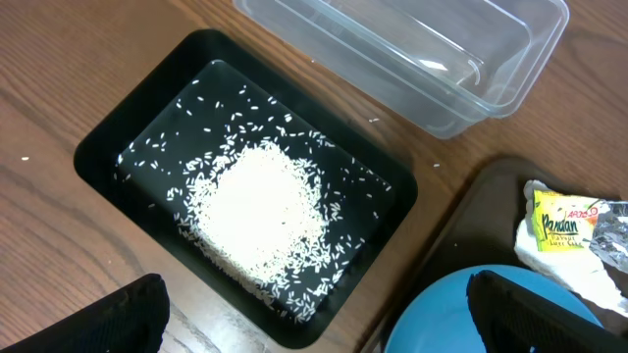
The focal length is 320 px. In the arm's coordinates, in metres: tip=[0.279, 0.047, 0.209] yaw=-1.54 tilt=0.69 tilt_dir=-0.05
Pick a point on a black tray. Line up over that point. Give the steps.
Black tray: at (206, 49)
Where the gripper would land: (299, 264)
Offset right in the image ≈ -0.102 m
Offset up in the image ≈ 0.216 m
Image right, in the arm's axes = (cos(yaw), sin(yaw)) = (cos(-1.54), sin(-1.54)) = (0.031, -1.000)
Image up, in the arm's axes = (-sin(yaw), cos(yaw)) = (1.000, 0.031)
Move = offset right × image right + offset up × image up = -0.102 × (0.031, -1.000) + 0.216 × (1.000, 0.031) = (0.213, 0.109) m
Target = tip + move = (0.279, 0.047) + (0.213, 0.109) = (0.492, 0.156) m
Length of the move = √(0.213² + 0.109²) = 0.239 m
Lined up already (within 0.02 m)? 0.239 ≥ 0.02, so no
